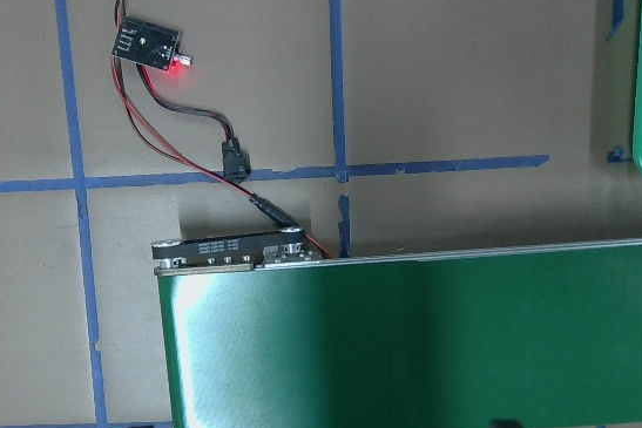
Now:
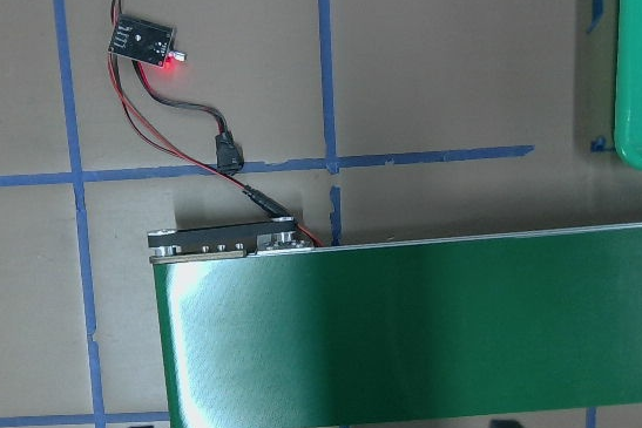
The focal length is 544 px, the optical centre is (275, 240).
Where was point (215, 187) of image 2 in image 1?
[221, 194]
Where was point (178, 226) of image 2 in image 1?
[183, 236]
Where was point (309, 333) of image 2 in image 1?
[316, 348]
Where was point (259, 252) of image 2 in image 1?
[267, 265]
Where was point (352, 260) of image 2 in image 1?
[362, 274]
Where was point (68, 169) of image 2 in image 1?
[70, 175]
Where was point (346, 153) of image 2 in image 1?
[356, 161]
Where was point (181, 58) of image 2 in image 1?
[187, 62]
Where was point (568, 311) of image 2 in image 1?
[582, 328]
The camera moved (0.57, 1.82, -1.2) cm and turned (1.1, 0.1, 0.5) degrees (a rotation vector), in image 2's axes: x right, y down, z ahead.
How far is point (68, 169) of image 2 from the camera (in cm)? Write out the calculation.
Match in image 1: (70, 175)
Lens distortion: small
Corrected for the turn = (70, 175) rotated by (-1.1, -0.1, -0.5) degrees = (69, 187)
Disparity in y = 187 - 169 = 18 px
Pixels from centre = 187 - 240 = -53 px
Depth = (focal length * move down - pixels from centre * move ahead) / disparity = (544 * 1.82 - (-53) * (-1.2)) / 18 = (990.08 - 63.6) / 18 = 926.48 / 18 = 51.5 cm
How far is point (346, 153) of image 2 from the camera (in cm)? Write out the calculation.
Match in image 1: (356, 161)
Lens distortion: small
Corrected for the turn = (356, 161) rotated by (-1.1, -0.1, -0.5) degrees = (354, 171)
Disparity in y = 171 - 153 = 18 px
Pixels from centre = 171 - 240 = -69 px
Depth = (focal length * move down - pixels from centre * move ahead) / disparity = (544 * 1.82 - (-69) * (-1.2)) / 18 = (990.08 - 82.8) / 18 = 907.28 / 18 = 50.4 cm
